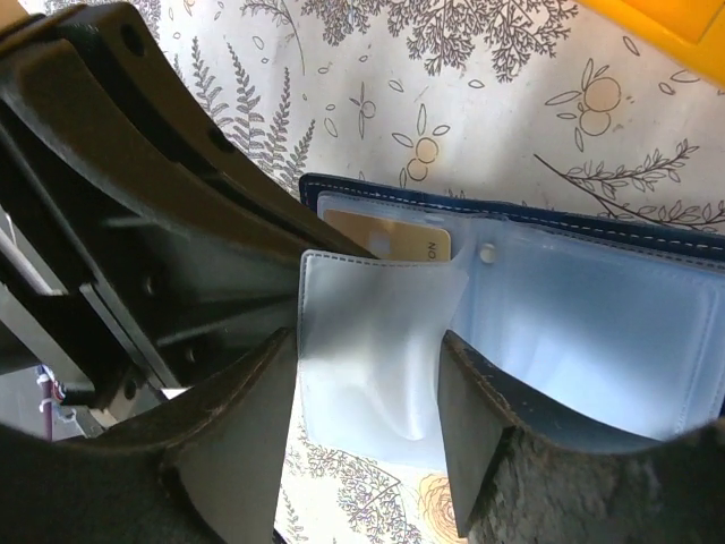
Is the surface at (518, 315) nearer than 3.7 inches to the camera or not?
No
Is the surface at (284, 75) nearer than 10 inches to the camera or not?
Yes
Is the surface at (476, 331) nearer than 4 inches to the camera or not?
No
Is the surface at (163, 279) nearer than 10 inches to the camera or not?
Yes
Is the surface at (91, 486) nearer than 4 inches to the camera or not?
Yes
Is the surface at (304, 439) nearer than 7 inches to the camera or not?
No
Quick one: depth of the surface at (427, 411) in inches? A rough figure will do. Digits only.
6
